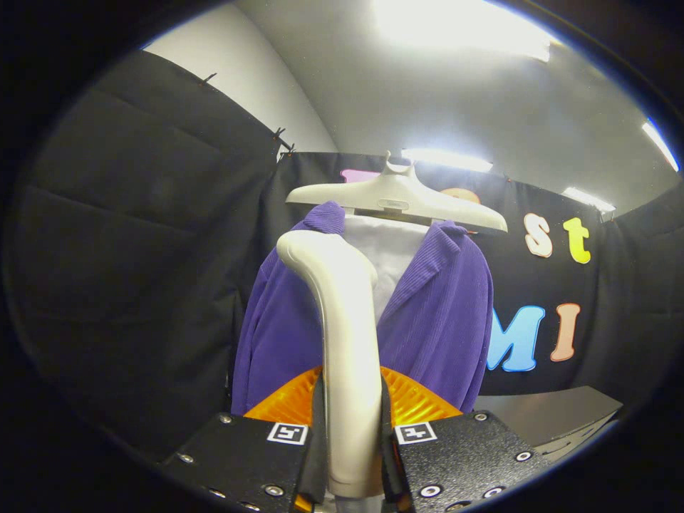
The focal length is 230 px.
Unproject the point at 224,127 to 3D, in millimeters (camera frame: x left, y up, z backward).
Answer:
(496, 621, -744)

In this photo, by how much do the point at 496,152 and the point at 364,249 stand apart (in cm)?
342.4

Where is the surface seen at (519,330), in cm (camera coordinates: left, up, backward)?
(-65.0, -30.7, -63.1)

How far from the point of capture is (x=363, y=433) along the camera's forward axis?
0.074 meters

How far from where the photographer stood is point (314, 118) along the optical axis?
2.488 metres

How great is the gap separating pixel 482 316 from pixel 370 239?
0.196 m

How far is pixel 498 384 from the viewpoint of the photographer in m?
0.575

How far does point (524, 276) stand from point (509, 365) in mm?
398

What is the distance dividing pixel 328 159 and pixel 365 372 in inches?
46.97

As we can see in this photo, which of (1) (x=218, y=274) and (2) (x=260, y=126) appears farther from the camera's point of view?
(2) (x=260, y=126)

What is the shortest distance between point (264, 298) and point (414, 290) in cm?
20.0

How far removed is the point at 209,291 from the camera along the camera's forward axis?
2.421 ft

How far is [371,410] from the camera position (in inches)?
3.32

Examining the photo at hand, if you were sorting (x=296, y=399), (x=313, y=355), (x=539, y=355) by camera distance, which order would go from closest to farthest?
(x=296, y=399)
(x=313, y=355)
(x=539, y=355)

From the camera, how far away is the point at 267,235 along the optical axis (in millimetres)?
962

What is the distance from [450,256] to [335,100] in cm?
301.5

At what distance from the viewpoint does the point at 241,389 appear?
0.275 meters

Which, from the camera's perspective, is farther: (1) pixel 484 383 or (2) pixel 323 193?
(1) pixel 484 383

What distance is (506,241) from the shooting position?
30.32 inches

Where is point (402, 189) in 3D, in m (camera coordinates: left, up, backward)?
(-0.096, 0.122, -0.350)

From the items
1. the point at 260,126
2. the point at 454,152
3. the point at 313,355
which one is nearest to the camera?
the point at 313,355

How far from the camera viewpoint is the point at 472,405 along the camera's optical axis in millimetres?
235

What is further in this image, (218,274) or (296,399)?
(218,274)
